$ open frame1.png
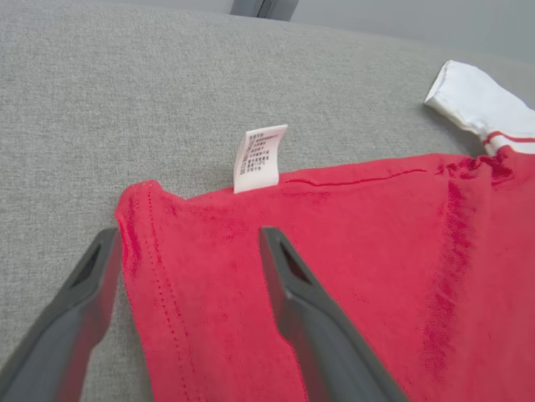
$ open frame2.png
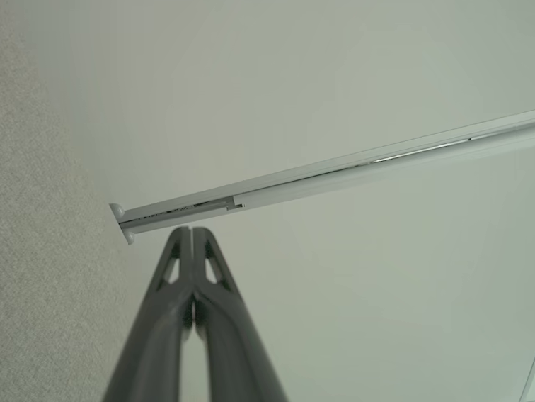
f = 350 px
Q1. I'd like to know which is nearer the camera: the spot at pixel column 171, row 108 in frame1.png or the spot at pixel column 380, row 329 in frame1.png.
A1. spot at pixel column 380, row 329 in frame1.png

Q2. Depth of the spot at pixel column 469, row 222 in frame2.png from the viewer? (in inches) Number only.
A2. 34.7

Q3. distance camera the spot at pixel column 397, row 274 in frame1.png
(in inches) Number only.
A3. 7.5

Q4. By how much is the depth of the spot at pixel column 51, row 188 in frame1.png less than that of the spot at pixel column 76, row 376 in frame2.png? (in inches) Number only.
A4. 3.1

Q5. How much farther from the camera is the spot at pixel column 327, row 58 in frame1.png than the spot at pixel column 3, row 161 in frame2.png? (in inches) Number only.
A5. 3.9

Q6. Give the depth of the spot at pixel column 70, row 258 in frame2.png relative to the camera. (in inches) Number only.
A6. 10.3

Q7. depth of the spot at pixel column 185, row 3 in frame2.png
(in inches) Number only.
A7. 23.2

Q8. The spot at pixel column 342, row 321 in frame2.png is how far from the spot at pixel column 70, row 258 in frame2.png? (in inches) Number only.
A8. 34.4

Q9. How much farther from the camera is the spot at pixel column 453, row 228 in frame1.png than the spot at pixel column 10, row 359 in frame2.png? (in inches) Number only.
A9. 2.0

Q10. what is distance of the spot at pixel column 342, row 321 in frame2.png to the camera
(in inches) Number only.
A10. 39.3

